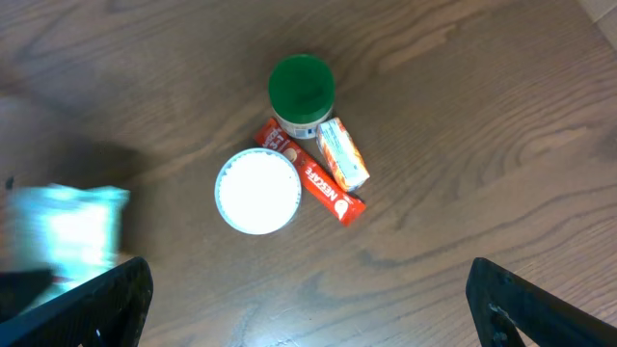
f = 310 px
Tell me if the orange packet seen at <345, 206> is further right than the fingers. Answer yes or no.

Yes

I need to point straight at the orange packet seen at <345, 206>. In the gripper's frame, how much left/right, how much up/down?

4.3 centimeters to the right and 11.0 centimeters down

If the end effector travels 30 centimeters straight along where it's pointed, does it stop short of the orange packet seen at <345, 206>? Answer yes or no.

No

